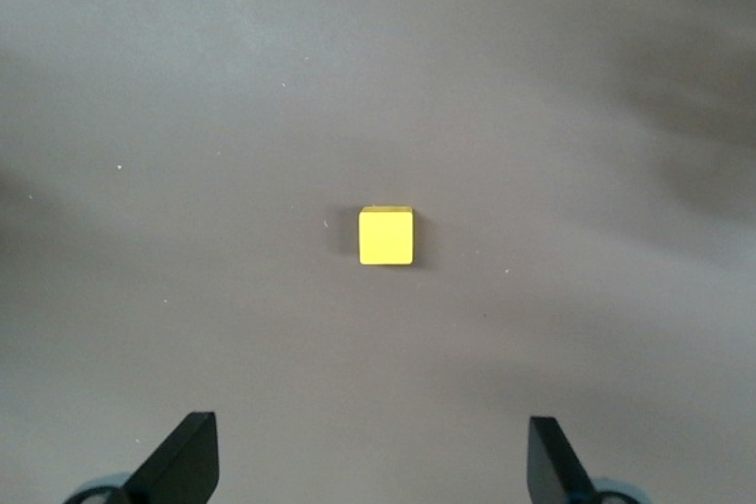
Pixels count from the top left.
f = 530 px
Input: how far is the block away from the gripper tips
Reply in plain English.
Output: I estimate 0.338 m.
